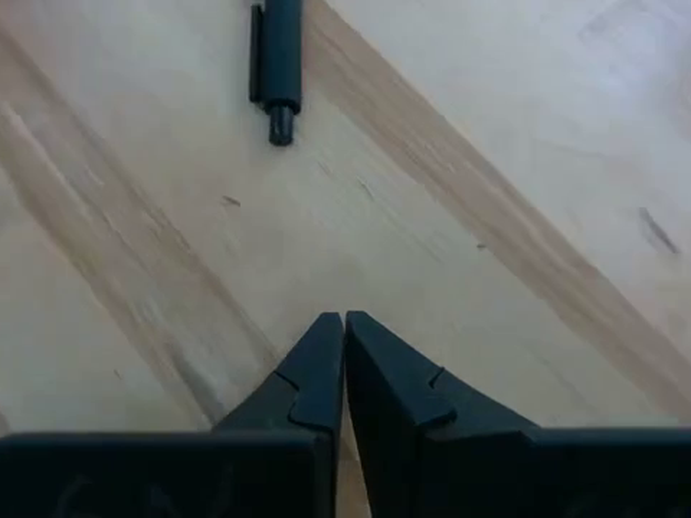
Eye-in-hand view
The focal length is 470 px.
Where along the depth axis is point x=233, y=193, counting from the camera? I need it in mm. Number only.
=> 119
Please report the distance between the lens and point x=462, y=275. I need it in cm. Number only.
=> 11.7
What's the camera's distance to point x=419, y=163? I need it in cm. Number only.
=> 12.4
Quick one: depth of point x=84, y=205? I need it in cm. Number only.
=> 11.7
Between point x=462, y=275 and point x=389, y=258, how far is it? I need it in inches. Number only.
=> 0.7
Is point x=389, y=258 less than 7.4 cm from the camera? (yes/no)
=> no
